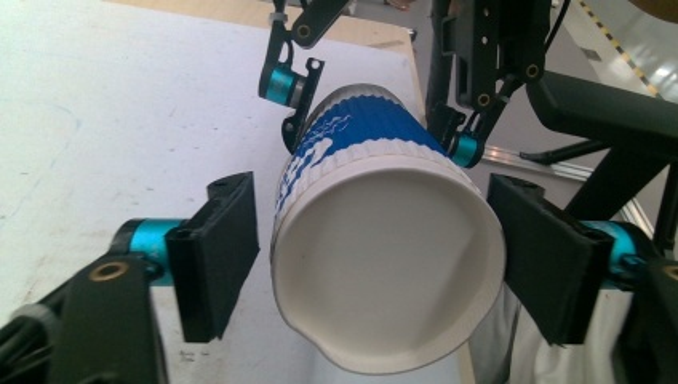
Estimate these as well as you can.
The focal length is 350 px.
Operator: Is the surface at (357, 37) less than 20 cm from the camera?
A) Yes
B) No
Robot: B
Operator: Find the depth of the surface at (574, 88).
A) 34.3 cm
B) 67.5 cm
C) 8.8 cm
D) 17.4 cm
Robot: A
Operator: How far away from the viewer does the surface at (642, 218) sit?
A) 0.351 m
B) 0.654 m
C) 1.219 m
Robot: C
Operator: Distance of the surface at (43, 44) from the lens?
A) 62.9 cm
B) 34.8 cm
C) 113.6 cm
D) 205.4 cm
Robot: B
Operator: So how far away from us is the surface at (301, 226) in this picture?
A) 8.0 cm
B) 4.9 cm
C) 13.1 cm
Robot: A
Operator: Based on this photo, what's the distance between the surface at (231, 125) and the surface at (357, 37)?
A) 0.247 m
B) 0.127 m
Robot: A
